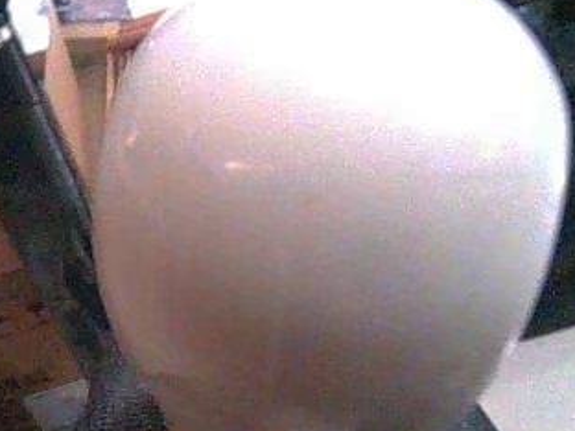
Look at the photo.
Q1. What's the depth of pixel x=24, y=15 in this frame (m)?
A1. 0.645 m

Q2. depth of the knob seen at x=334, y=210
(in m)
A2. 0.055 m

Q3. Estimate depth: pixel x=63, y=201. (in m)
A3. 0.662 m

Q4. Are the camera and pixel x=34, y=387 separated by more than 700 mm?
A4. yes

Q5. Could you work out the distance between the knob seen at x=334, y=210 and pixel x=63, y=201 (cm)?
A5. 63.9 cm

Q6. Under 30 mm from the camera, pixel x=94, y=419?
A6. no

